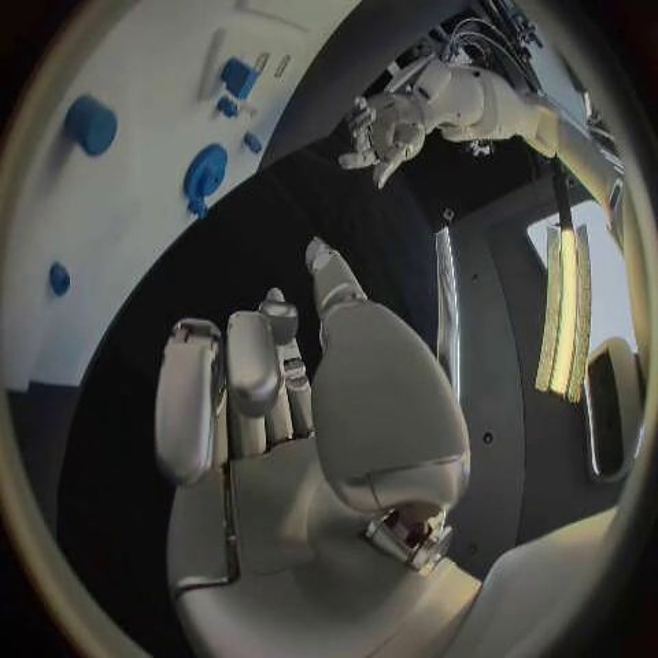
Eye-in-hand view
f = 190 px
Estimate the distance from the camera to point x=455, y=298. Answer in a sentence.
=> That's 167 centimeters.
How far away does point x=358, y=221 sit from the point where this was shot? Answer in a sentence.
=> Its depth is about 105 centimeters.
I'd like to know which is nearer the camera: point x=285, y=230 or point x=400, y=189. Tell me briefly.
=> Closer: point x=285, y=230
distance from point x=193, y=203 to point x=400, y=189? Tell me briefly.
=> Somewhere around 206 centimeters.
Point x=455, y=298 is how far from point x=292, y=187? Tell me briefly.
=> Somewhere around 182 centimeters.
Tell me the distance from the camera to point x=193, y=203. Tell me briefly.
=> Looks like 18 centimeters.
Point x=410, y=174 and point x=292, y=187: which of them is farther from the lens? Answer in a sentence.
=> Point x=410, y=174, it's more distant.
